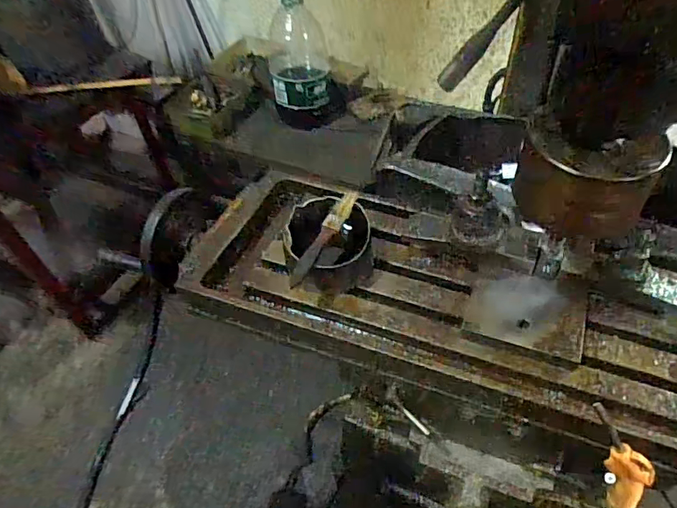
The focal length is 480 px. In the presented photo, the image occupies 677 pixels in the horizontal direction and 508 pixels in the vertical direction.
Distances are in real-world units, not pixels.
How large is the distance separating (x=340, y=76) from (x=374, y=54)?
25.4 centimetres

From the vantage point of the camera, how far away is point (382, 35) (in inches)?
67.46

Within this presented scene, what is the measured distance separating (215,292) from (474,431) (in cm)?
37.6

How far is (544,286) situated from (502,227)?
0.084 meters

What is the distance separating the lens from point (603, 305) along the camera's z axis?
0.520m

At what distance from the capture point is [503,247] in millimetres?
550

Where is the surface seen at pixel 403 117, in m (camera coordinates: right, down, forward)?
(0.115, -0.228, 0.833)

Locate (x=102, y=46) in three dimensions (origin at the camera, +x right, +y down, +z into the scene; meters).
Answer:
(-0.681, -0.599, 1.564)

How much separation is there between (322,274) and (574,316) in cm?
29.3

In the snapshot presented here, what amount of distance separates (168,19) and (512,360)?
1953 millimetres

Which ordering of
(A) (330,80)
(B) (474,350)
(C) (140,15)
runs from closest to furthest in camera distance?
1. (B) (474,350)
2. (A) (330,80)
3. (C) (140,15)

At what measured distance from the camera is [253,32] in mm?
2043

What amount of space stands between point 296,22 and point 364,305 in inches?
46.04

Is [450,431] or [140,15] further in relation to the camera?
[140,15]

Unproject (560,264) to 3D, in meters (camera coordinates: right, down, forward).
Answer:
(0.259, 0.013, 0.534)

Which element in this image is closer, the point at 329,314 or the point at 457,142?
the point at 329,314

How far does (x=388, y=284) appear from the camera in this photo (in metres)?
0.586

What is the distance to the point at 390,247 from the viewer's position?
612 millimetres

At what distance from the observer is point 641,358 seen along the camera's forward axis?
0.487 metres

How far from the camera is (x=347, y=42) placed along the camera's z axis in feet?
5.784

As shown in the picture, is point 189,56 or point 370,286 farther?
point 189,56

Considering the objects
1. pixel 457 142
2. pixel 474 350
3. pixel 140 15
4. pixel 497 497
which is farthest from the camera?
pixel 140 15

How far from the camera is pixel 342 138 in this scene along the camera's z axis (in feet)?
5.311
